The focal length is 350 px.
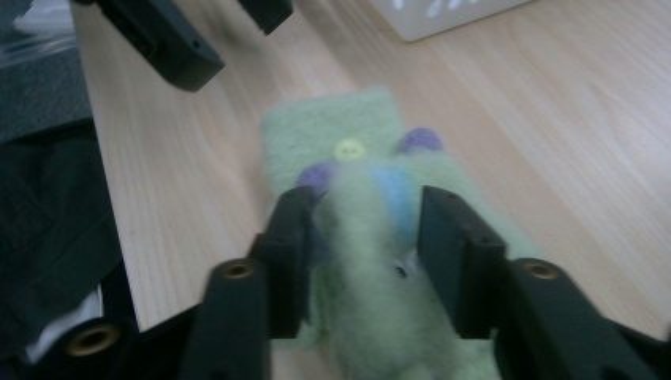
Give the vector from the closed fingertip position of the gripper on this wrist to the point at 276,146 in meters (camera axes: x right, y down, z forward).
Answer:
(-0.028, -0.021, 0.002)

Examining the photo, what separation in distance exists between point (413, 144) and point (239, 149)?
9.6 centimetres

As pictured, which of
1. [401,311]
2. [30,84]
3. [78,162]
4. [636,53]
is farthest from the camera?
[30,84]

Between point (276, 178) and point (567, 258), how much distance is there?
0.132 meters

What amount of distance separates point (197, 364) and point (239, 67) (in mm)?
179

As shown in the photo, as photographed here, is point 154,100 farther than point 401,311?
Yes

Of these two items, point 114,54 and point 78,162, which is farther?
point 78,162

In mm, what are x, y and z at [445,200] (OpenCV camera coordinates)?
(27, 3, 85)

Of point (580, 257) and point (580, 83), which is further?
point (580, 83)

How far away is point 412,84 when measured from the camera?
0.633 feet

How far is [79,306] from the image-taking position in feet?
0.746

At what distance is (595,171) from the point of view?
17.1cm

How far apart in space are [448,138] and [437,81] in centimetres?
4.0

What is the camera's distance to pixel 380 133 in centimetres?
11.5

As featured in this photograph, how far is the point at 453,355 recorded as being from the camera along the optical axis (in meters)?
0.086

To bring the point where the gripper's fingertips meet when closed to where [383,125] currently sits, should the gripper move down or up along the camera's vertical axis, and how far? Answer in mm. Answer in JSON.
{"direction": "up", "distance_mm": 28}

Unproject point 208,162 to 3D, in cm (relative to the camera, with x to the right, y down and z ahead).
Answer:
(-6.1, -1.3, 16.5)

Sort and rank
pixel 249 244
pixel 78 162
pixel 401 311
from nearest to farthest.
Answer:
1. pixel 401 311
2. pixel 249 244
3. pixel 78 162

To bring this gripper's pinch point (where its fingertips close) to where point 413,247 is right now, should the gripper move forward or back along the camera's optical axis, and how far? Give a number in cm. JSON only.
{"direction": "back", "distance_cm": 2.1}

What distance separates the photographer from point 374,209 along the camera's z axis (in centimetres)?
9.1

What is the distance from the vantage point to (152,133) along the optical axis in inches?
6.77

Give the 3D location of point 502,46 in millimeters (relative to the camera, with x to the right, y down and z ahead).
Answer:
(103, -88, 210)

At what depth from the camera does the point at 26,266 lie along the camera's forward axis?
8.95 inches

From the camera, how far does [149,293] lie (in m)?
0.137

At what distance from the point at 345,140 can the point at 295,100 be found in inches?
3.30

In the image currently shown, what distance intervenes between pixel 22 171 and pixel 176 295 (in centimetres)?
22.8

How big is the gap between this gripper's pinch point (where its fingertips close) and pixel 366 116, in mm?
33
